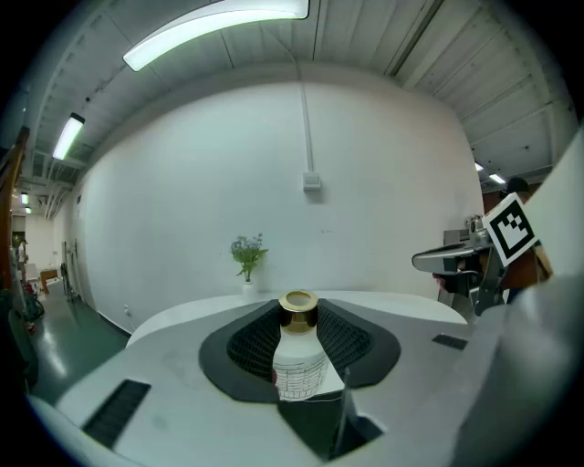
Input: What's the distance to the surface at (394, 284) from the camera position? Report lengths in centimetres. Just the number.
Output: 70.0
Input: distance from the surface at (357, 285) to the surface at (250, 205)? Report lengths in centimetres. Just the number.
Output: 72.1
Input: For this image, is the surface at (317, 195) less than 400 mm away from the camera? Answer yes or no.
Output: No
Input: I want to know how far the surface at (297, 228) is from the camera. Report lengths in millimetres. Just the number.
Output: 697
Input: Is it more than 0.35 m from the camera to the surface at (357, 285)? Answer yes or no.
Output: Yes
